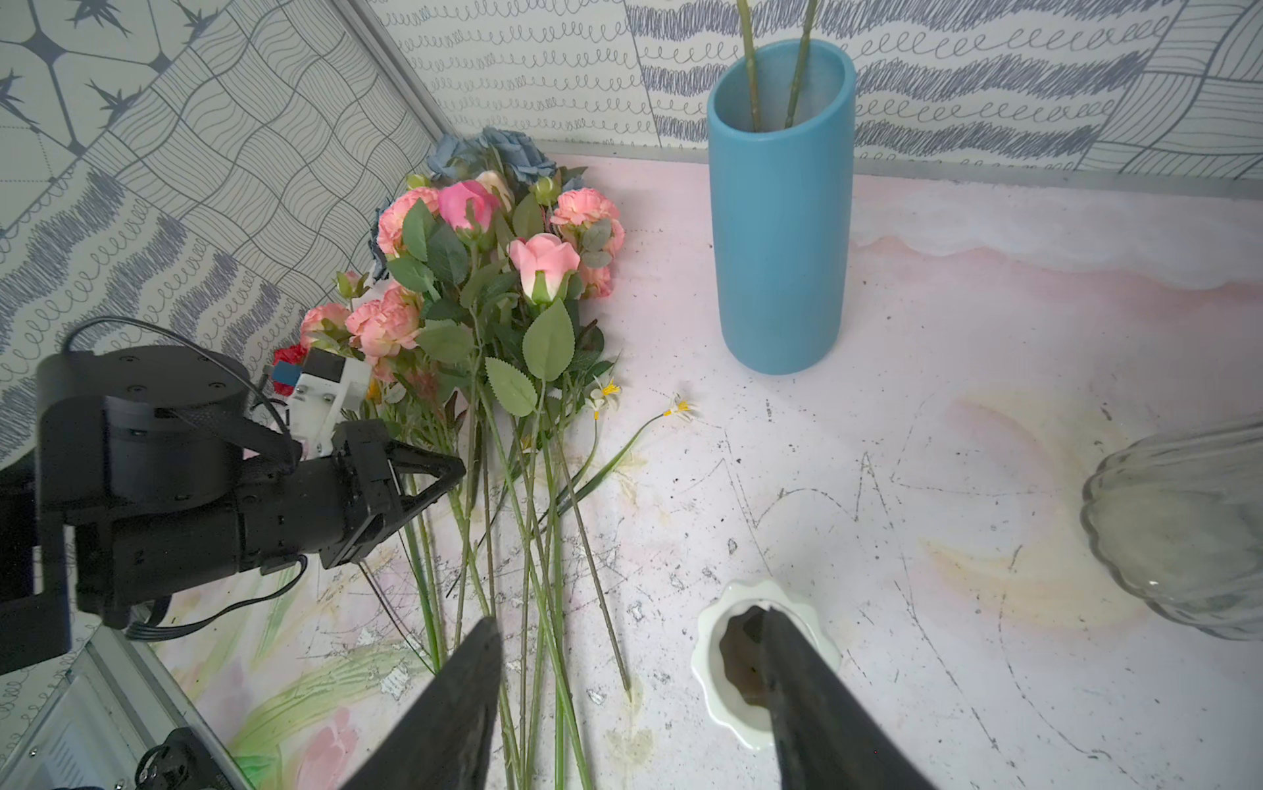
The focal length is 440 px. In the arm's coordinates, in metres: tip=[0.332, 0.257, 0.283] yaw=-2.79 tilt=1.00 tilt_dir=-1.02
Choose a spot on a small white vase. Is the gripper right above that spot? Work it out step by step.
Small white vase: at (712, 656)
Spot straight below the gripper: (694, 643)
Offset right in the image ≈ 0.007 m
Offset up in the image ≈ -0.005 m
Image right, in the arm's axes = (cos(yaw), sin(yaw)) = (cos(-2.79), sin(-2.79)) = (-0.939, -0.344)
Image up, in the arm's axes = (-sin(yaw), cos(yaw)) = (0.344, -0.939)
Move = offset right × image right + offset up × image up = 0.007 × (-0.939, -0.344) + (-0.005) × (0.344, -0.939) = (-0.008, 0.002) m
Goal = tip + move = (0.332, 0.257) + (-0.008, 0.002) = (0.324, 0.259) m
Distance to move = √((-0.008)² + 0.002²) = 0.008 m
Lined up (within 0.02 m)? 0.008 < 0.02, so yes
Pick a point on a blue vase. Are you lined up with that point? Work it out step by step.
Blue vase: at (777, 205)
Spot straight below the gripper: (694, 643)
Offset right in the image ≈ 0.060 m
Offset up in the image ≈ 0.192 m
Image right, in the arm's axes = (cos(yaw), sin(yaw)) = (cos(-2.79), sin(-2.79)) = (-0.939, -0.344)
Image up, in the arm's axes = (-sin(yaw), cos(yaw)) = (0.344, -0.939)
Move = offset right × image right + offset up × image up = 0.060 × (-0.939, -0.344) + 0.192 × (0.344, -0.939) = (0.010, -0.201) m
Goal = tip + move = (0.332, 0.257) + (0.010, -0.201) = (0.342, 0.056) m
Distance to move = √(0.010² + (-0.201)²) = 0.201 m
Lined up (within 0.02 m)? 0.201 ≥ 0.02, so no
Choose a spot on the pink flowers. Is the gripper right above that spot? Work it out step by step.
Pink flowers: at (544, 264)
Spot straight below the gripper: (694, 643)
Offset right in the image ≈ -0.123 m
Offset up in the image ≈ 0.270 m
Image right, in the arm's axes = (cos(yaw), sin(yaw)) = (cos(-2.79), sin(-2.79)) = (-0.939, -0.344)
Image up, in the arm's axes = (-sin(yaw), cos(yaw)) = (0.344, -0.939)
Move = offset right × image right + offset up × image up = -0.123 × (-0.939, -0.344) + 0.270 × (0.344, -0.939) = (0.208, -0.211) m
Goal = tip + move = (0.332, 0.257) + (0.208, -0.211) = (0.540, 0.046) m
Distance to move = √(0.208² + (-0.211)²) = 0.296 m
Lined up (within 0.02 m)? 0.296 ≥ 0.02, so no
